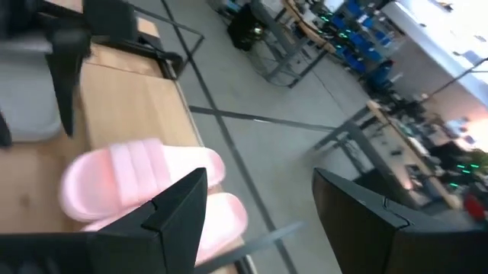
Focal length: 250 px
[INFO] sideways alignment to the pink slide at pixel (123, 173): 16.0 cm to the left
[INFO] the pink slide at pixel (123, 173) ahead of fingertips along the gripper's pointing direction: 17.6 cm
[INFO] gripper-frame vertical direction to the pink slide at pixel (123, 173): down
